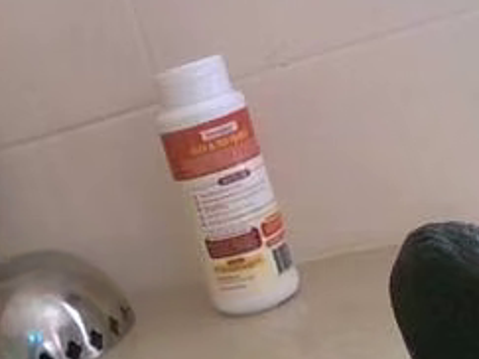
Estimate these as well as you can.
**Question:** Can you tell whether the bottle located at [221, 184] is broader than 9cm? Reply YES or NO.
**Answer:** NO

**Question:** length the bottle located at [221, 184] please
Measure in centimetres.
**Answer:** 14cm

**Question:** The bottle located at [221, 184] is how far from the camera (centimetres)?
**Answer:** 41cm

